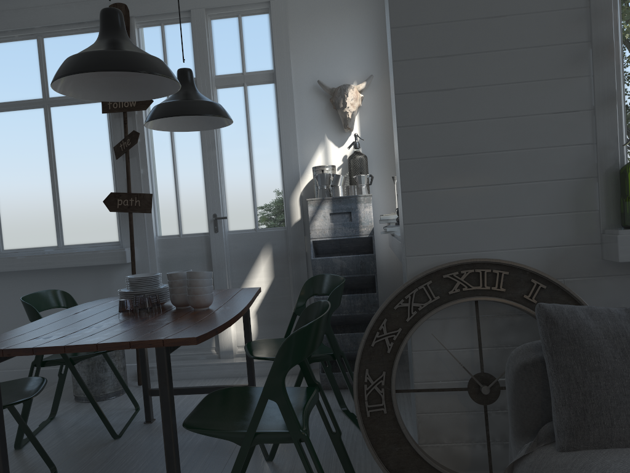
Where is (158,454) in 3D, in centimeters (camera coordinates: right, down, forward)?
(-96, 127, 334)

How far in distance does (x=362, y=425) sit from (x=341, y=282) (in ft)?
3.69

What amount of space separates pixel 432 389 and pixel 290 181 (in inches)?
112

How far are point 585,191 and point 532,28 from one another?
0.76m

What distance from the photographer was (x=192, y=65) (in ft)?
16.4

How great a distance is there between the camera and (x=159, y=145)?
16.6 ft

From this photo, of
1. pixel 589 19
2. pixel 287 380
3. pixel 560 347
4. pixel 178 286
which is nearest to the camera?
pixel 560 347

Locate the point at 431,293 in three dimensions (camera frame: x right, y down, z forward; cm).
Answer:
(52, 21, 244)

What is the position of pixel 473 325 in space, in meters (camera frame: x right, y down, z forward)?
(0.73, 0.36, 2.51)

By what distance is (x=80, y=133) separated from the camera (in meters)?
5.12

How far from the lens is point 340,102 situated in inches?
184

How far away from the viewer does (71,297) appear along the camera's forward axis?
4.16 meters

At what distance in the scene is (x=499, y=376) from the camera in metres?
2.34

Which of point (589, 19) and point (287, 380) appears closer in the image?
point (589, 19)

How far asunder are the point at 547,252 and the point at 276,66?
10.5 feet

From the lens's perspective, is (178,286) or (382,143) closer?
(178,286)

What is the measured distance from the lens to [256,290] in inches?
142

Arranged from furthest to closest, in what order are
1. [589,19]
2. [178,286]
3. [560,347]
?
1. [178,286]
2. [589,19]
3. [560,347]

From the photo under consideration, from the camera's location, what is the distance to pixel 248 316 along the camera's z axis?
3.79 meters

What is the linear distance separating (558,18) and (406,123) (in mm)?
794

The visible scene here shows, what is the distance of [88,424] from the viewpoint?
3960mm

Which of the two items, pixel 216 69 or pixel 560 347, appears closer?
pixel 560 347

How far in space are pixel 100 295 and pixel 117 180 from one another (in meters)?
1.10
